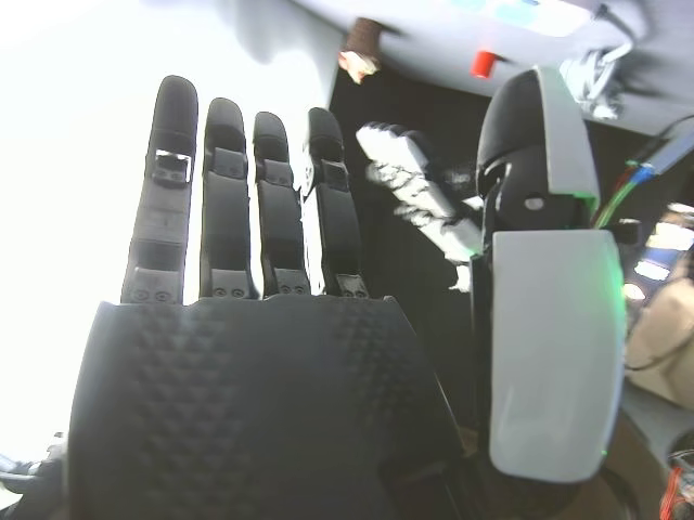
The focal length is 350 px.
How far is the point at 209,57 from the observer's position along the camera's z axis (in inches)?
17.95

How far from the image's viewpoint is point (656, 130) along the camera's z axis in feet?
1.91

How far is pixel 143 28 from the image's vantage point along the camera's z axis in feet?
1.26

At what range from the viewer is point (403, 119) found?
29.69 inches
